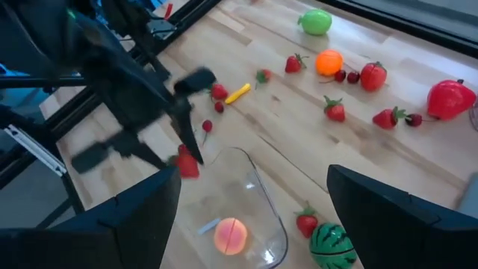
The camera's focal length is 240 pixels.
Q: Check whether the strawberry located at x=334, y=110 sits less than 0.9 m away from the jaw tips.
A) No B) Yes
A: B
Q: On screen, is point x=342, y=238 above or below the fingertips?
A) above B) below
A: B
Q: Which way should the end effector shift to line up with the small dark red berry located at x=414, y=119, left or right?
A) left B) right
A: B
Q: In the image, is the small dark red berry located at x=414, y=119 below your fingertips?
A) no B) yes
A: A
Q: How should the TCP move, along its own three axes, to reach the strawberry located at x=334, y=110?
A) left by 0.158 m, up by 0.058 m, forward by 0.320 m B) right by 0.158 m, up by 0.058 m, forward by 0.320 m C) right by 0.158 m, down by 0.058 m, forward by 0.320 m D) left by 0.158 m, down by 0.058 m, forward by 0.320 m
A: C
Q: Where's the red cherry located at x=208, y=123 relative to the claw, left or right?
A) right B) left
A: B
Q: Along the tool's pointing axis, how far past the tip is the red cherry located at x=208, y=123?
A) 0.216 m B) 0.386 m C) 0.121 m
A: B
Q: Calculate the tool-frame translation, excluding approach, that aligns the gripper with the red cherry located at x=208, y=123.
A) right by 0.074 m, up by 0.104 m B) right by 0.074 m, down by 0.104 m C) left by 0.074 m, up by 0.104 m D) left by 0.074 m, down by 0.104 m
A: D
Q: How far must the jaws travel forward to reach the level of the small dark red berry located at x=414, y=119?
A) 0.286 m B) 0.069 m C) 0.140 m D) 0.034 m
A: A
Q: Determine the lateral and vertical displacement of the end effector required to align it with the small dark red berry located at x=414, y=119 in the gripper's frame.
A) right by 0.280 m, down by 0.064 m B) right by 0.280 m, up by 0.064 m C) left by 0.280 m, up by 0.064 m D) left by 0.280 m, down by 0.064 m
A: A
